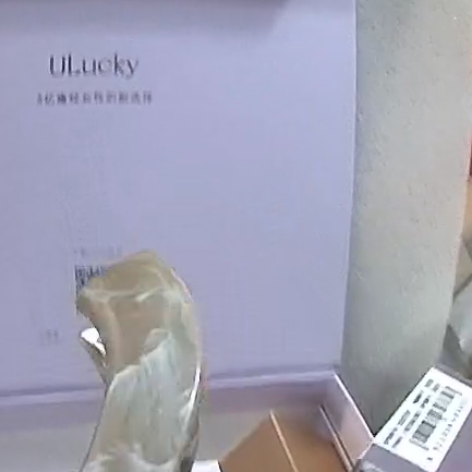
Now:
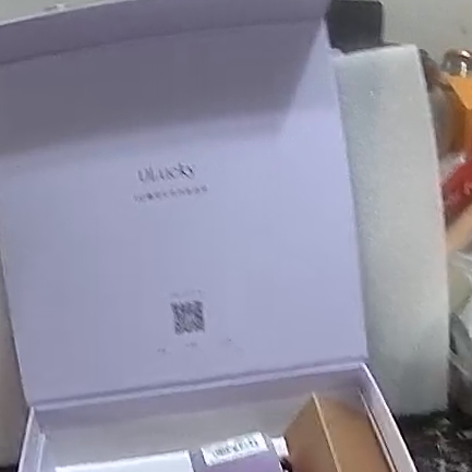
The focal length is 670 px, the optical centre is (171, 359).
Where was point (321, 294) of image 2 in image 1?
[294, 272]
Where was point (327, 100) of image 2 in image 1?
[341, 2]
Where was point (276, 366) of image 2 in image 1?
[218, 369]
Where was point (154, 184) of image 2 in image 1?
[71, 79]
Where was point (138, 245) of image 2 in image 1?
[35, 172]
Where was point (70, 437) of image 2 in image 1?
out of view
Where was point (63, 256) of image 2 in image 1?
out of view
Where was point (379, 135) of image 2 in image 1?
[404, 62]
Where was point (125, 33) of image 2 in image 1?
out of view
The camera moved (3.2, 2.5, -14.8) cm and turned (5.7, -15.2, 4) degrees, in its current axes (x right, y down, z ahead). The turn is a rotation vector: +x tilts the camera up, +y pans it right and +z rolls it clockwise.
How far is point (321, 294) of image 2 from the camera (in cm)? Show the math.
In image 1: (294, 272)
Lens distortion: small
Without the rotation = (294, 272) rotated by (-5.7, 15.2, -4) degrees = (485, 319)
Shift in x = 485 − 321 = 164 px
Pixels from centre = 485 − 171 = 314 px
Depth = (focal length × move right − pixels from centre × move ahead) / shift = (670 × 3.2 − 314 × (-14.8)) / 164 = (2144 − (-4647.2)) / 164 = 6791.2 / 164 = 41.4 cm
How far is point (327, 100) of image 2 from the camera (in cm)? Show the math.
In image 1: (341, 2)
Lens distortion: too large to triangulate
Depth by eye ≈ 38.8 cm
